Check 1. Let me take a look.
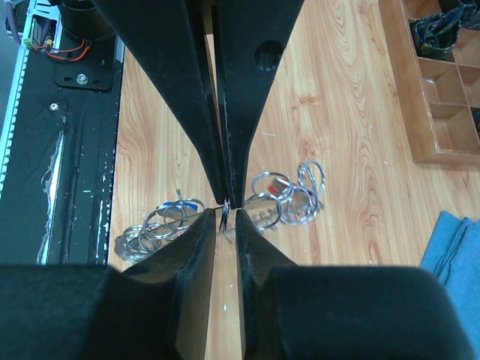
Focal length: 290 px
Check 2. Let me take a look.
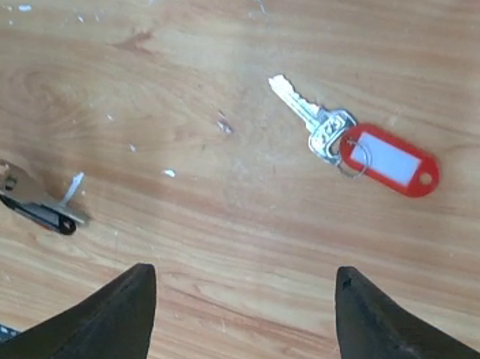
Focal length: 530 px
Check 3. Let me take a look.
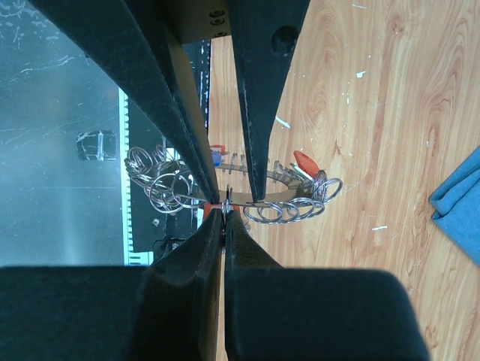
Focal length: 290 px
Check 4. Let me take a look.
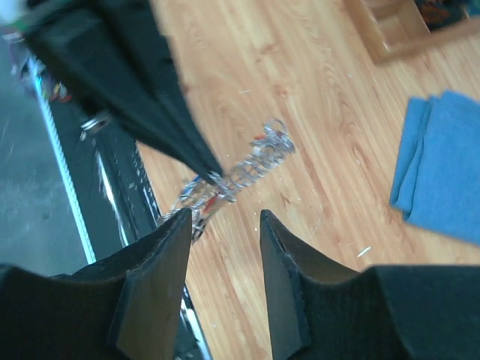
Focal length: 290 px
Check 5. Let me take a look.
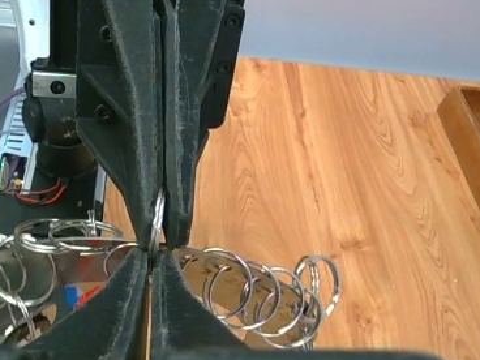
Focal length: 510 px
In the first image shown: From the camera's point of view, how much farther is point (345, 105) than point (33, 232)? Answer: about 15.9 centimeters
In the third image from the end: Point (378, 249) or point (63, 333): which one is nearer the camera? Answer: point (63, 333)
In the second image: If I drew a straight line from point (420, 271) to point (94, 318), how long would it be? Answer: about 18.9 centimeters
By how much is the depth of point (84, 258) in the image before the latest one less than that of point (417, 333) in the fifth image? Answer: 8.3 centimeters
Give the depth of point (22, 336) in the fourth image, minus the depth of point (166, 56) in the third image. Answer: -4.8 centimeters
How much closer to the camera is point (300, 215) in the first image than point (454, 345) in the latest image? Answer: 13.5 centimeters
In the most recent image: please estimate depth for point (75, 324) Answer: about 8.5 centimeters
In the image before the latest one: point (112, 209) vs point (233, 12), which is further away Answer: point (233, 12)
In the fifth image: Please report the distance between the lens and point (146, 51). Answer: about 14.4 centimeters
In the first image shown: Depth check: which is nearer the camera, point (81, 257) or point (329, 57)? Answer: point (81, 257)
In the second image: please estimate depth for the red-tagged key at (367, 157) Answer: about 24.7 centimeters
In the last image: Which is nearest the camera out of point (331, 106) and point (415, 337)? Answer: point (415, 337)
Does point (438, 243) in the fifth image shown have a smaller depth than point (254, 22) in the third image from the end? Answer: nope
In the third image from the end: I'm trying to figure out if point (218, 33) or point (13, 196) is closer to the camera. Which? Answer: point (218, 33)
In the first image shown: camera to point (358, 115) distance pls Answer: about 48.5 centimeters
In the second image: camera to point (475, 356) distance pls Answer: about 8.3 centimeters
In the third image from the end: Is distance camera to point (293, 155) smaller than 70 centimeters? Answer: yep
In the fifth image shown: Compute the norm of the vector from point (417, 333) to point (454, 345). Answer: about 3.8 centimeters
